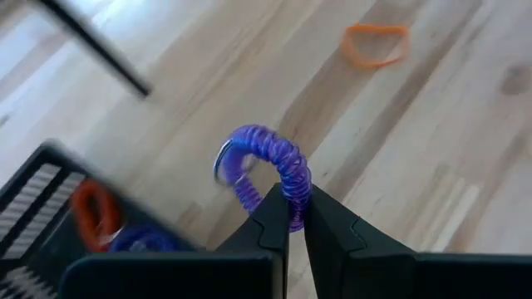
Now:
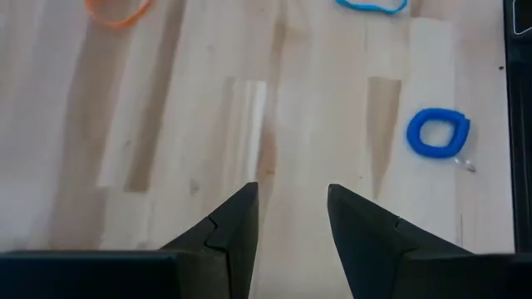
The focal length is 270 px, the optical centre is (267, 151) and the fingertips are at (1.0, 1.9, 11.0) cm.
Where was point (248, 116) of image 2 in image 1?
[449, 211]
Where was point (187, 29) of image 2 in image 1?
[422, 98]
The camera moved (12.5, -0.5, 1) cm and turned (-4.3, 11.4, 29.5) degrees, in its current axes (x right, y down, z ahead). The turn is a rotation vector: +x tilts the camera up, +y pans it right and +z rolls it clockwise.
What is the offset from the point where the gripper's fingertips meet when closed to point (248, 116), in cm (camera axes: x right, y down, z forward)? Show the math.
Match in image 1: (449, 211)
Lens distortion: small
Corrected for the turn = (449, 211) rotated by (4.3, -11.4, -29.5) degrees = (381, 112)
Disparity in x = 381 - 248 = 133 px
Pixels from centre = 381 - 267 = 114 px
Depth = (focal length · move right - pixels from centre · move ahead) / disparity = (270 · 12.5 - 114 · 1) / 133 = (3375 - 114) / 133 = 3261 / 133 = 24.5 cm
Right of the camera = (x - centre x) · depth / focal length = (248 - 267) · 24.5 / 270 = -1.7 cm
Down from the camera = (y - centre y) · depth / focal length = (116 - 151) · 24.5 / 270 = -3.2 cm
Offset = (right, down, depth) - fingertips = (-1.7, -3.2, 24.5) - (1.0, 1.9, 11.0) = (-2.7, -5.1, 13.5) cm
Would closing now pinch that exact spot? no
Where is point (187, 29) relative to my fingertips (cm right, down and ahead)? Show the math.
Match in image 1: (422, 98)
Lens distortion: small
Corrected for the turn = (422, 98) rotated by (4.3, -11.4, -29.5) degrees = (315, 29)
Disparity in x = 315 - 187 = 128 px
Pixels from centre = 315 - 267 = 48 px
Depth = (focal length · move right - pixels from centre · move ahead) / disparity = (270 · 12.5 - 48 · 1) / 128 = (3375 - 48) / 128 = 3327 / 128 = 26.0 cm
Right of the camera ≈ -7.8 cm
Down from the camera ≈ -11.9 cm
Offset = (right, down, depth) - fingertips = (-7.8, -11.9, 26.0) - (1.0, 1.9, 11.0) = (-8.8, -13.8, 15.0) cm
Would closing now pinch that exact spot? no
